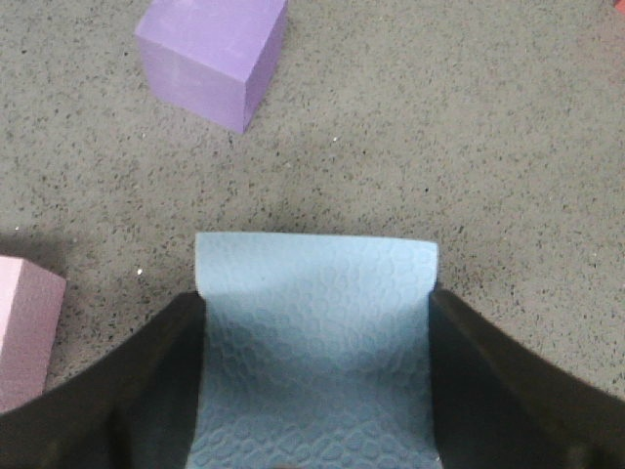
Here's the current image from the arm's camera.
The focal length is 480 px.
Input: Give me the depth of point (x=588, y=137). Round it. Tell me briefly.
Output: The camera is separated from point (x=588, y=137) by 34 cm.
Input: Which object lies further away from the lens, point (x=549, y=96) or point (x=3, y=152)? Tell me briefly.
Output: Of point (x=549, y=96) and point (x=3, y=152), the one with the larger depth is point (x=549, y=96).
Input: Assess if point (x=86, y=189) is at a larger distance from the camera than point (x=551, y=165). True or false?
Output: false
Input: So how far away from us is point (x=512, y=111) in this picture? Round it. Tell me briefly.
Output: Relative to the camera, point (x=512, y=111) sits at a depth of 33 cm.
